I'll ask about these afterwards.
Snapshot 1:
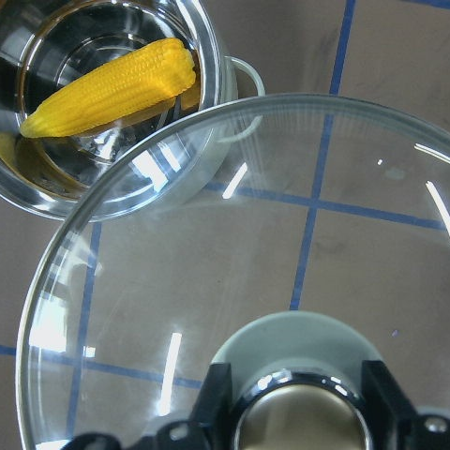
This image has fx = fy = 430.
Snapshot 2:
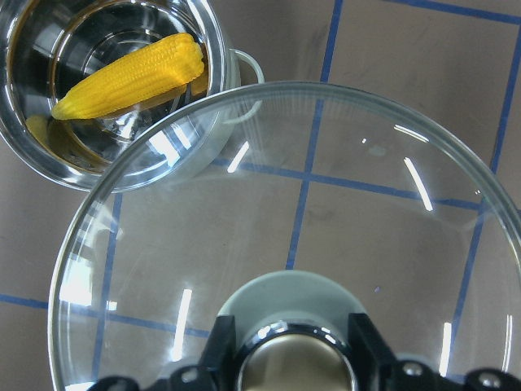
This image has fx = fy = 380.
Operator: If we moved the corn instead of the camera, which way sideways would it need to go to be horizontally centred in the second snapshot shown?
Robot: right
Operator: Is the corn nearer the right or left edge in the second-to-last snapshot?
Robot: left
